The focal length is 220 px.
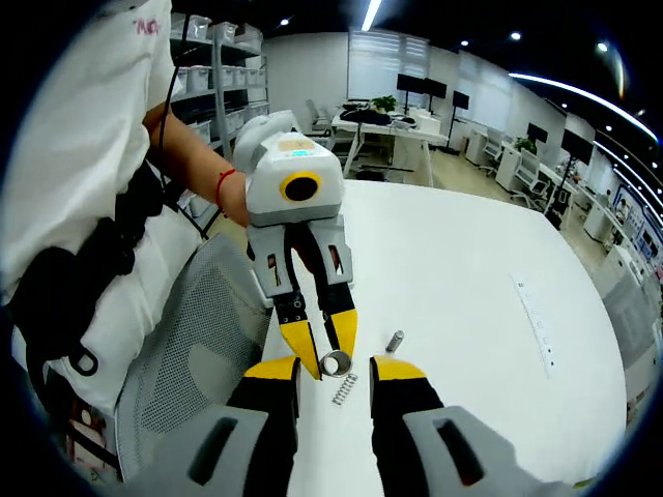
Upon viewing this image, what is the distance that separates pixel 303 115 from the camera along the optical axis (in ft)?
11.699

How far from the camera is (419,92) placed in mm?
3142

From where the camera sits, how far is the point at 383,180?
2.312 m

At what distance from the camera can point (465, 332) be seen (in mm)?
341

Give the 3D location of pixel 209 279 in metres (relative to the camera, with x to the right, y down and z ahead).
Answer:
(-0.197, 0.035, 0.299)

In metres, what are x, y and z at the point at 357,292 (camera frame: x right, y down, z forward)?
(0.042, 0.069, 0.412)

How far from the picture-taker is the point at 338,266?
182 mm

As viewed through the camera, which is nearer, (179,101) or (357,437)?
(357,437)

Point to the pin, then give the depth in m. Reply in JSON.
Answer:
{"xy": [394, 340], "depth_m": 0.297}

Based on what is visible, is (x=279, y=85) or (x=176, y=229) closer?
(x=176, y=229)

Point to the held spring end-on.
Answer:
(332, 362)

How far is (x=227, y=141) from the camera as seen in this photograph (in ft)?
5.728

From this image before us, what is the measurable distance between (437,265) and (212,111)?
2.251 m

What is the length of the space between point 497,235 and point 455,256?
0.253 metres

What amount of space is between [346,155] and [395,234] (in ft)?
6.423

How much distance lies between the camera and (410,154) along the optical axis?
2.518m

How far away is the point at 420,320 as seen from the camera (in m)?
0.366

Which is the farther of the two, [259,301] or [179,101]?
[179,101]

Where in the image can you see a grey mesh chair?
(198, 353)

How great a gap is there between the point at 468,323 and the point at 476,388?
5.30 inches
